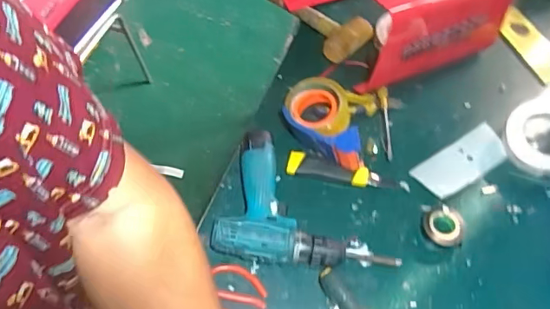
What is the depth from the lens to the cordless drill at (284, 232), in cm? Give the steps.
Edge pixels: (253, 131), (395, 267)
Physical span across the view ≈ 29.2 cm
Span in the image = √((395 − 253)² + (267 − 131)²) = 197 px
Focal length ≈ 490 px
Distance from the camera = focal length × physical span / span in the image = 490 × 29.2 / 197 = 72.6 cm
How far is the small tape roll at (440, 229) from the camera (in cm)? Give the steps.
Edge pixels: (421, 226), (464, 226)
Physical span across the view ≈ 6.4 cm
Span in the image = 464 − 421 = 43 px
Distance from the camera = focal length × physical span / span in the image = 490 × 6.4 / 43 = 72.9 cm
